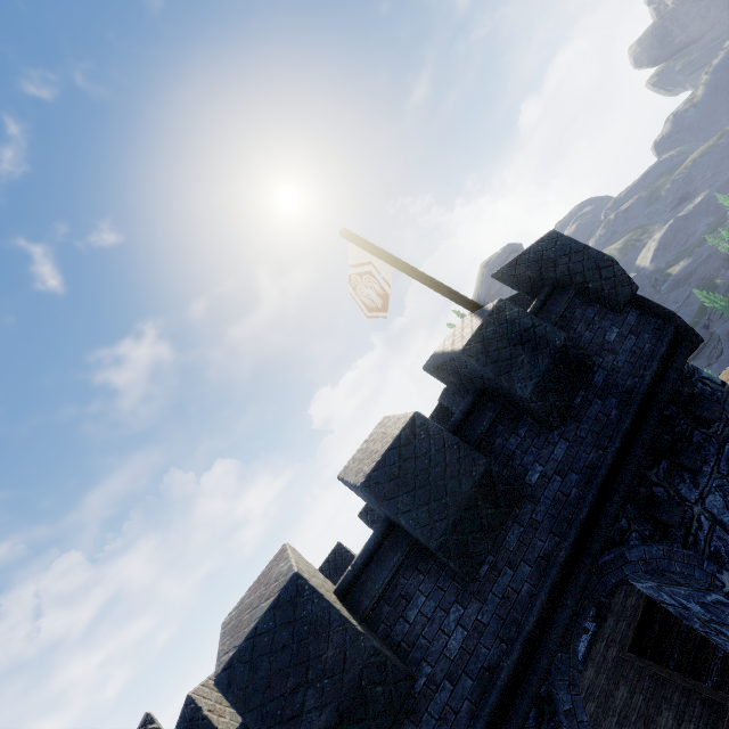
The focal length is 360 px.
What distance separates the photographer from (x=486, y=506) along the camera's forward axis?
15.7 ft

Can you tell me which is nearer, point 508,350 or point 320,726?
point 320,726

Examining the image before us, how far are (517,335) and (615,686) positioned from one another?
404 inches

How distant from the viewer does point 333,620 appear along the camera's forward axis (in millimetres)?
4160

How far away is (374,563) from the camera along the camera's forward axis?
491 centimetres

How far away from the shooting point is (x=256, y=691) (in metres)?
3.89

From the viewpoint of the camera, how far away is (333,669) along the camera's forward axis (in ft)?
13.0

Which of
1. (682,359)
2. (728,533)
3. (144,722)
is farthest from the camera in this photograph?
(682,359)

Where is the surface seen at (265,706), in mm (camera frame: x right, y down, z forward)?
(-1038, 3606, 3840)

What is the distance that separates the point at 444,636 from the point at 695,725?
23.4ft

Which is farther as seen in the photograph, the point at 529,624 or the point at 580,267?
the point at 580,267

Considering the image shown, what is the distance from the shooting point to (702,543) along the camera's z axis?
534 cm

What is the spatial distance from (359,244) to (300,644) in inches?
306

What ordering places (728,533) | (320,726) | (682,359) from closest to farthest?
(320,726) < (728,533) < (682,359)

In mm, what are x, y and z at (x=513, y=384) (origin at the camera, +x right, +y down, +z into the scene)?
(2200, 295, 5395)

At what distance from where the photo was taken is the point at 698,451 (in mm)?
5734

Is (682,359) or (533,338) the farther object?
(682,359)

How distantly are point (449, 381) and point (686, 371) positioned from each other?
4.26 metres

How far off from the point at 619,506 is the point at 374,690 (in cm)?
403

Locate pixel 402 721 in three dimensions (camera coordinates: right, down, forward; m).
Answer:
(0.44, 4.08, 4.16)

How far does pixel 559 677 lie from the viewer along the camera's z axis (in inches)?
182

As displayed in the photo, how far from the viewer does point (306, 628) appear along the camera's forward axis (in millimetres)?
4133

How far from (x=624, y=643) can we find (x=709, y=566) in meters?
7.14
